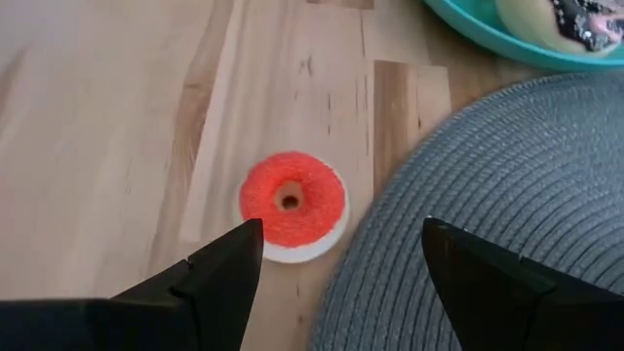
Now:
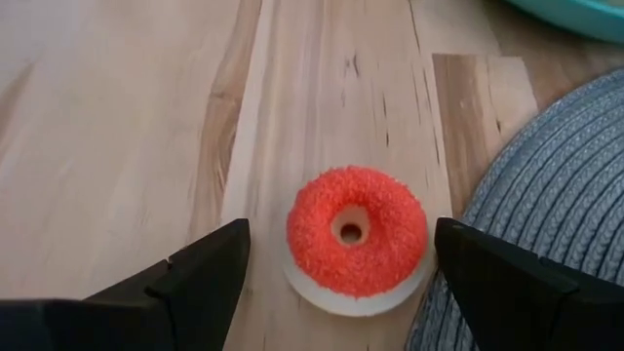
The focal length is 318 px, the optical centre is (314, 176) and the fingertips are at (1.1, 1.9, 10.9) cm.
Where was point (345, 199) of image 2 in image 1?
[285, 177]
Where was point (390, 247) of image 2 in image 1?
[313, 212]
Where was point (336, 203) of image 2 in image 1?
[278, 179]
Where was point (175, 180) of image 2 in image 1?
[153, 156]
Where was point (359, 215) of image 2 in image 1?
[296, 189]
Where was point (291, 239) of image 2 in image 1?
[241, 204]
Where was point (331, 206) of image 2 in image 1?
[274, 181]
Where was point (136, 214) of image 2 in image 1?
[121, 183]
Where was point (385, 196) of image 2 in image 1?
[314, 176]
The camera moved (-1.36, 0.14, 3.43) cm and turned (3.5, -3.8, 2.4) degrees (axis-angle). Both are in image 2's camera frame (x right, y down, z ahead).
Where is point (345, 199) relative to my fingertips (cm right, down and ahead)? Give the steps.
Match in image 1: (285, 177)
Lens distortion: small
With the camera's turn undone = (285, 177) rotated by (-3.5, 3.8, -2.4) degrees = (307, 197)
Parallax in x = 307 - 345 = -38 px
Pixels from centre = 307 - 314 = -7 px
Depth = (focal length × move right - pixels from centre × move ahead) / parallax = (318 × (-1.36) - (-7) × 3.43) / (-38) = (-432.48 - (-24.01)) / (-38) = -408.47 / (-38) = 10.7 cm
Right of the camera = (x - centre x) × depth / focal length = (345 - 314) × 10.7 / 318 = 1.0 cm
Down from the camera = (y - centre y) × depth / focal length = (199 - 176) × 10.7 / 318 = 0.8 cm
From the fingertips = (right, down, depth) - fingertips = (1.0, 0.8, 10.7) - (1.1, 1.9, 10.9) = (-0.1, -1.1, -0.2) cm
Would closing now pinch that exact spot? maybe
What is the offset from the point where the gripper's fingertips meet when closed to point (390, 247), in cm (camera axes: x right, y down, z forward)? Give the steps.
Match in image 1: (313, 212)
Lens distortion: small
With the camera's turn undone = (313, 212) rotated by (-3.5, 3.8, -2.4) degrees = (336, 232)
Parallax in x = 336 - 390 = -54 px
Pixels from centre = 336 - 314 = 22 px
Depth = (focal length × move right - pixels from centre × move ahead) / parallax = (318 × (-1.36) - 22 × 3.43) / (-54) = (-432.48 - 75.46) / (-54) = -507.94 / (-54) = 9.4 cm
Right of the camera = (x - centre x) × depth / focal length = (390 - 314) × 9.4 / 318 = 2.2 cm
Down from the camera = (y - centre y) × depth / focal length = (247 - 176) × 9.4 / 318 = 2.1 cm
From the fingertips = (right, down, depth) - fingertips = (2.2, 2.1, 9.4) - (1.1, 1.9, 10.9) = (1.1, 0.2, -1.5) cm
Would closing now pinch that exact spot? yes
